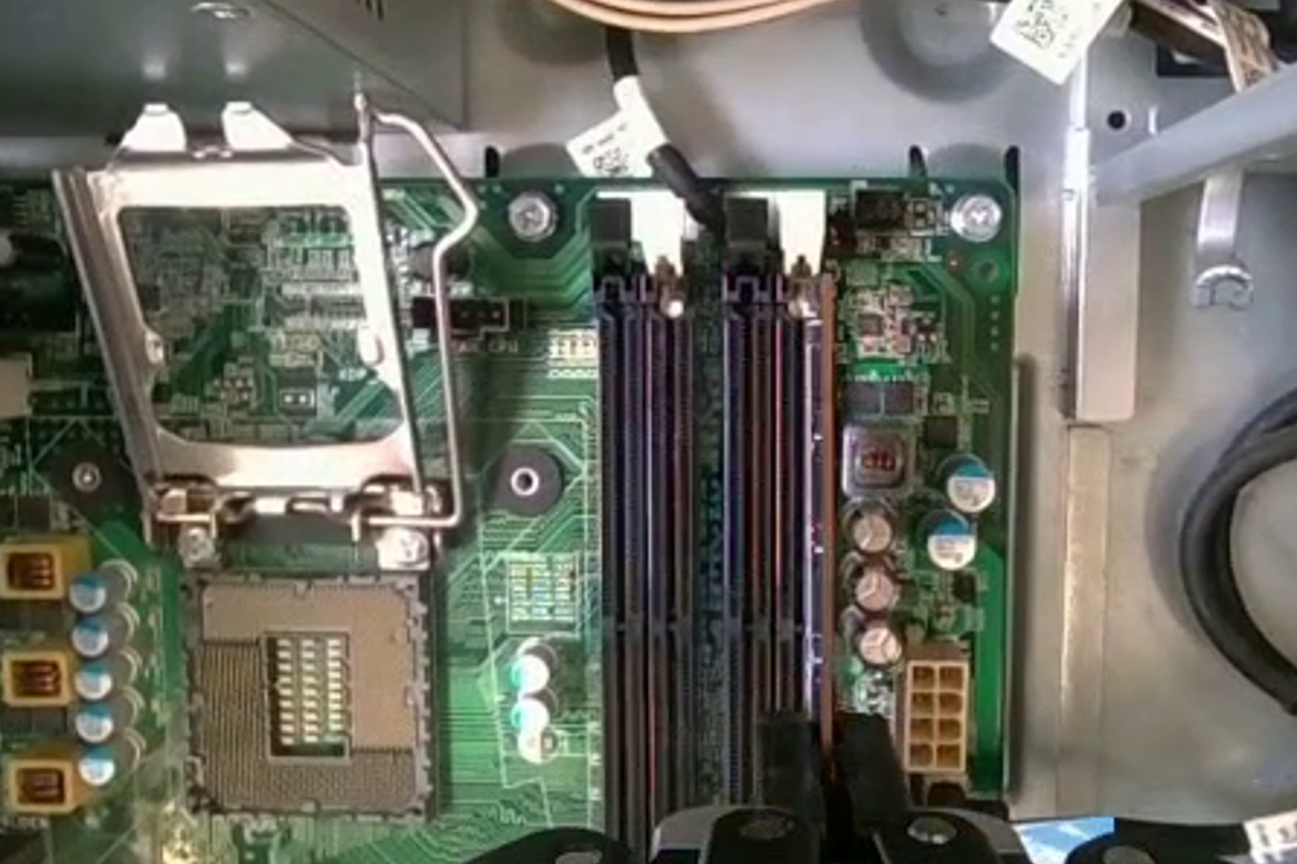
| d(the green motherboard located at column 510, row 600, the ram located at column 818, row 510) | 5.5 cm |
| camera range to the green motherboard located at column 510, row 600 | 19.3 cm |
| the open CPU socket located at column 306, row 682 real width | 4.0 cm |
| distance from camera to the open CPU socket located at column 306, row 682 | 19.4 cm |
